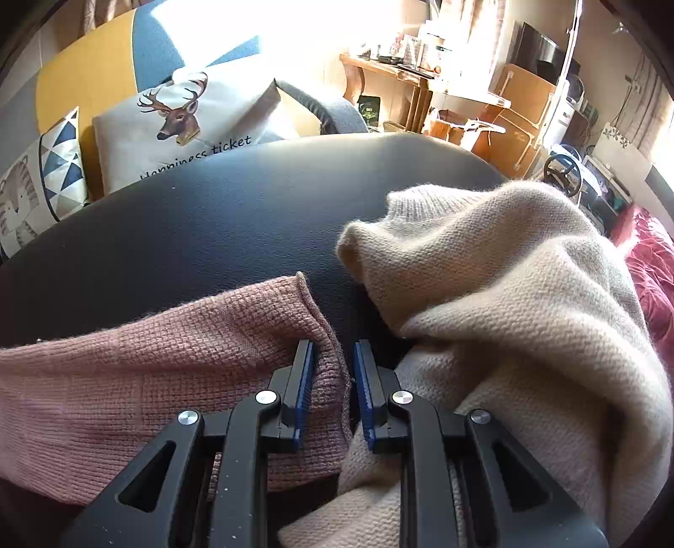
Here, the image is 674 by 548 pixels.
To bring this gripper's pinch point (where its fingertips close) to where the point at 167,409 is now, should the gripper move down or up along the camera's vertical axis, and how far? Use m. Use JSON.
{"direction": "down", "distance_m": 0.028}

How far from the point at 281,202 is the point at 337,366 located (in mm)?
132

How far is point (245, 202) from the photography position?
189 mm

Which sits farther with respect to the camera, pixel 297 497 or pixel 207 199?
pixel 207 199

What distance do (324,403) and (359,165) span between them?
0.677 feet

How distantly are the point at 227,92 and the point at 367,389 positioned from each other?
656 mm

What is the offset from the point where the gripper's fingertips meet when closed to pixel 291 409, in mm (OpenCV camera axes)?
(-14, 3, -57)

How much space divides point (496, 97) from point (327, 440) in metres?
1.119

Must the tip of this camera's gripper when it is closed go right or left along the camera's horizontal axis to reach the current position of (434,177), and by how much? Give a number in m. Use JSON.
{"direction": "right", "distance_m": 0.100}

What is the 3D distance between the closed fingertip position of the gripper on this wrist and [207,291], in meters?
0.083

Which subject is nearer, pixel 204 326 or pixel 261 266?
pixel 204 326

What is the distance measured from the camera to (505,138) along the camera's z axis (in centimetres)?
127.8

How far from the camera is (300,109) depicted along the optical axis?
582mm

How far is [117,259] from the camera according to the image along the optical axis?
15.0cm

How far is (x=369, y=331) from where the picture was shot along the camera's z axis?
0.451 feet

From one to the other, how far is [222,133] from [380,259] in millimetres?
558

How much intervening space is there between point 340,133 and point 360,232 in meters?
0.307

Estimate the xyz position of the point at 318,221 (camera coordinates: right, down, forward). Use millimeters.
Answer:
(-10, -42, 181)

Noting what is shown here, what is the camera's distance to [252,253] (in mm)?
161

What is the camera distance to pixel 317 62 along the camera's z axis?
749 millimetres

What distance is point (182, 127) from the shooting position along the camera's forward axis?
1.405 ft

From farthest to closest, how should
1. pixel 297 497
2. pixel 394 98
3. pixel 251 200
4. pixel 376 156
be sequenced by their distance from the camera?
pixel 394 98 → pixel 376 156 → pixel 251 200 → pixel 297 497

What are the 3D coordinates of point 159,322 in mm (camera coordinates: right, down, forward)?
(-92, 22, 114)

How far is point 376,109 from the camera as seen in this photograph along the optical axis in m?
0.937

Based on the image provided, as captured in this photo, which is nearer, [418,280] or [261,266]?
[418,280]

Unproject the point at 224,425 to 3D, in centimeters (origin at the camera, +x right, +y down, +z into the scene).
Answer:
(-3.3, 4.4, 6.6)

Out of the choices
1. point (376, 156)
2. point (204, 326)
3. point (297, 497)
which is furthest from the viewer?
point (376, 156)
